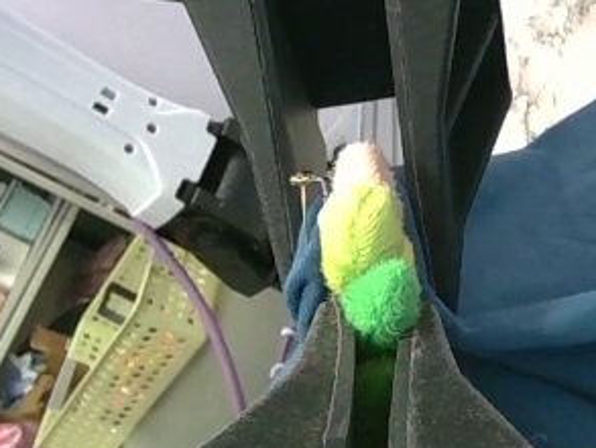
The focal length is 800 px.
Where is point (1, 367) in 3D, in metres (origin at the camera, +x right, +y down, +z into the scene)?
(-0.818, 0.400, 2.374)

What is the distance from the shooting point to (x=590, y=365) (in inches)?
7.82

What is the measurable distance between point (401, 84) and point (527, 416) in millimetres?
89

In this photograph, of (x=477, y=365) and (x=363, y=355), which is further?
(x=477, y=365)

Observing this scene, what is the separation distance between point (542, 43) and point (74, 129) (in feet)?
0.952

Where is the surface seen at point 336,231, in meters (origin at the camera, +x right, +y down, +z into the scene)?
(0.007, 0.001, 0.130)

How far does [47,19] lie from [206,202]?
1.283 feet

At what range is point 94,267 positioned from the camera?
2.930m

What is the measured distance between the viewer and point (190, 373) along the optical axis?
86.6 centimetres

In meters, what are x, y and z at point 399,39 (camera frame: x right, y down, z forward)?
(0.021, -0.037, 0.160)

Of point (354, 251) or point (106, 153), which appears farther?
point (106, 153)

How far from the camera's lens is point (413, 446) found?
81mm

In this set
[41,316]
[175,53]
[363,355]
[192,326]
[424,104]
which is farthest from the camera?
[41,316]

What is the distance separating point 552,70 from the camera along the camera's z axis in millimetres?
470

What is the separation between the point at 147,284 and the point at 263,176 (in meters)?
0.683

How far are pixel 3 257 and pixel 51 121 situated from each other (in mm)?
2262

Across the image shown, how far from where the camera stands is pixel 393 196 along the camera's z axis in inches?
5.16

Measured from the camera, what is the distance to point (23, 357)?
2.448 metres

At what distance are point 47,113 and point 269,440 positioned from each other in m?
0.402

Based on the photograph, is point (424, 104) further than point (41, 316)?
No

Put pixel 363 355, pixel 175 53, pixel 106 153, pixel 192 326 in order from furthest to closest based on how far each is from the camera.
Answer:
1. pixel 192 326
2. pixel 175 53
3. pixel 106 153
4. pixel 363 355

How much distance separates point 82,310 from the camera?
8.935ft

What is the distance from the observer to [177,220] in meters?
0.491
